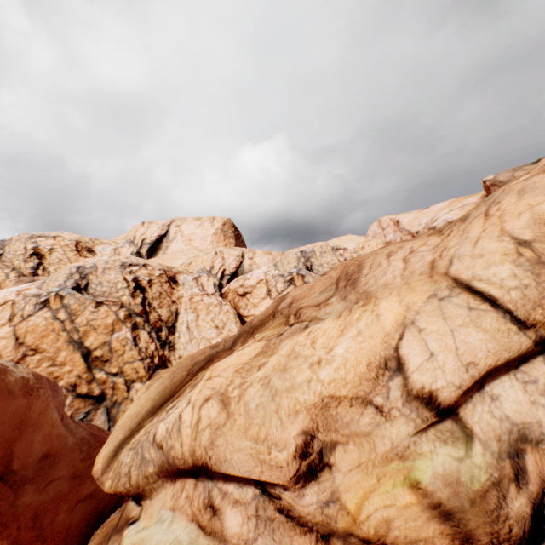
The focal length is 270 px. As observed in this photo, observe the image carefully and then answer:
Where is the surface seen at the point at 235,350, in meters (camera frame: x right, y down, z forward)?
(-1.34, 2.81, 9.84)

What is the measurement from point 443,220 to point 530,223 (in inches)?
1407

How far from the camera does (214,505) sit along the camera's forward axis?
5.46 metres

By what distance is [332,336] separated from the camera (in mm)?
5566

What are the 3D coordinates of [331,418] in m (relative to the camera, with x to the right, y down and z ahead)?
(1.12, 2.77, 5.17)

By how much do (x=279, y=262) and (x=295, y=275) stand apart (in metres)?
4.87

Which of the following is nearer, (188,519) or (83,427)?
(188,519)

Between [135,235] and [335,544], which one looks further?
[135,235]

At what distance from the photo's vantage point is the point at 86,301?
1080 inches

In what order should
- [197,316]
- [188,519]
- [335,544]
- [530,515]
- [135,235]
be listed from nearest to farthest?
[530,515]
[335,544]
[188,519]
[197,316]
[135,235]

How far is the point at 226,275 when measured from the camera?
4181cm

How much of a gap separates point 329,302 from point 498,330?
377 cm

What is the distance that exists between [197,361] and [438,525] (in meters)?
8.23

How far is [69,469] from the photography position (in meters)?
9.79

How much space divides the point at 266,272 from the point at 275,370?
35791mm

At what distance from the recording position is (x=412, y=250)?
8.39 metres

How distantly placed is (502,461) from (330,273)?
6.85m

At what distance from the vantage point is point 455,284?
234 inches

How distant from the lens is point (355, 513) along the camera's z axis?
15.6ft

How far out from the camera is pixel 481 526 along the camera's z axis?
4.27m

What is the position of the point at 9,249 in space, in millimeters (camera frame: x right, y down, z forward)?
(-60646, -5209, 62906)

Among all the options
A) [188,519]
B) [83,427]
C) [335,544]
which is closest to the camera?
[335,544]

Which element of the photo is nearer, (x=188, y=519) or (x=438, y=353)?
(x=438, y=353)
